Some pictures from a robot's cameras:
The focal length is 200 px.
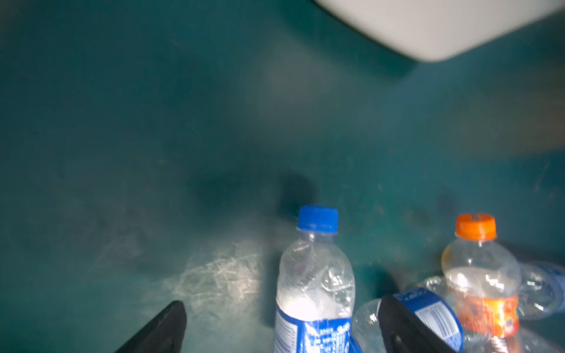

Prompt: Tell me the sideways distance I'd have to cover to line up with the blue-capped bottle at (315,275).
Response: Right: 0.026 m

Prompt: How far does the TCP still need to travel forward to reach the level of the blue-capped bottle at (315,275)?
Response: 0.032 m

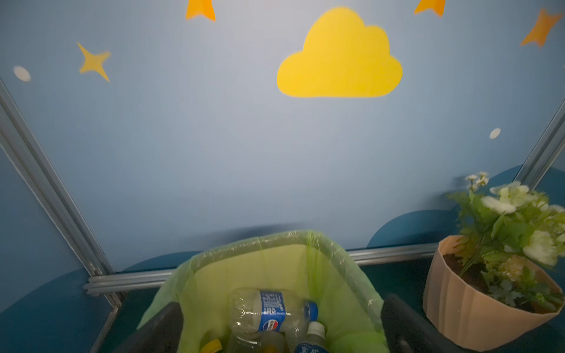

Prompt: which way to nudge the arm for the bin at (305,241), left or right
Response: Right

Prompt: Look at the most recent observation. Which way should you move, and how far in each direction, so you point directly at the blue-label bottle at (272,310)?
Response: Left: 0.007 m / down: 0.215 m

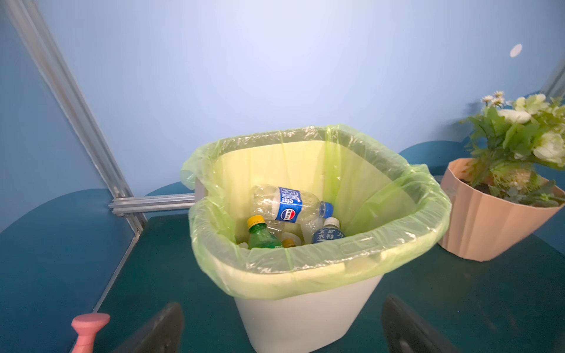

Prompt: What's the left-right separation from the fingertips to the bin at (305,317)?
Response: Right: 0.037 m

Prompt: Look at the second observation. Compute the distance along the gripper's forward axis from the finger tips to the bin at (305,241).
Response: 0.191 m

